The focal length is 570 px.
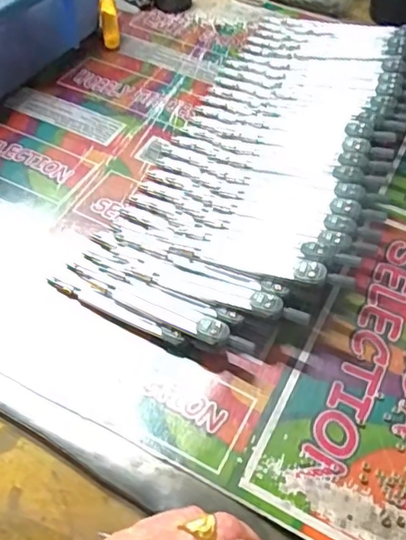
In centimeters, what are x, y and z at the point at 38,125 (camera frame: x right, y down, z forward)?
(-12.5, -11.0, 43.2)

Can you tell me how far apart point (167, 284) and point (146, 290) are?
1.3 centimetres

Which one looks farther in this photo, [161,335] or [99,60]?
[99,60]

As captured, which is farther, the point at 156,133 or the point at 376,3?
the point at 376,3

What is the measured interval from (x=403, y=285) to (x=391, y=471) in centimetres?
12.4

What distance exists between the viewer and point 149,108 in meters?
0.461

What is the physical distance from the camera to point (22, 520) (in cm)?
26.1

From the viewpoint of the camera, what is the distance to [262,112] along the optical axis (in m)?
0.435

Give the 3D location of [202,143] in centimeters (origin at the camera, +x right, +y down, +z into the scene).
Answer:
(0.0, -9.4, 42.4)

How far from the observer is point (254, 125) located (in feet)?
1.385

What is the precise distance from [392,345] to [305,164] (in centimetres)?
13.4

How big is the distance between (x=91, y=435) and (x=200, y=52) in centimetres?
36.8

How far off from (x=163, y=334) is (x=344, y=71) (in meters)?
0.275

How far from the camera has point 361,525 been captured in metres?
0.267

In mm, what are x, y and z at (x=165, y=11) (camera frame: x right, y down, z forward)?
(-36, -251, 556)

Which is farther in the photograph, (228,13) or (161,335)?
(228,13)

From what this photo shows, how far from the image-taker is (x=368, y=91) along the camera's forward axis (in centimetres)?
43.7

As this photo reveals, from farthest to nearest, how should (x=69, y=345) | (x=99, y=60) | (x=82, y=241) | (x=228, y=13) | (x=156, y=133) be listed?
1. (x=228, y=13)
2. (x=99, y=60)
3. (x=156, y=133)
4. (x=82, y=241)
5. (x=69, y=345)

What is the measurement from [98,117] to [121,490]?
0.957 feet

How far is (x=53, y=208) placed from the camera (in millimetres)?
384

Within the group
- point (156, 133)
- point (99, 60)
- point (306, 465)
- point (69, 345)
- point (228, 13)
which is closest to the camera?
point (306, 465)

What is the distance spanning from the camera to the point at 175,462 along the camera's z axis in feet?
0.910

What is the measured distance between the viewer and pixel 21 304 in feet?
1.100
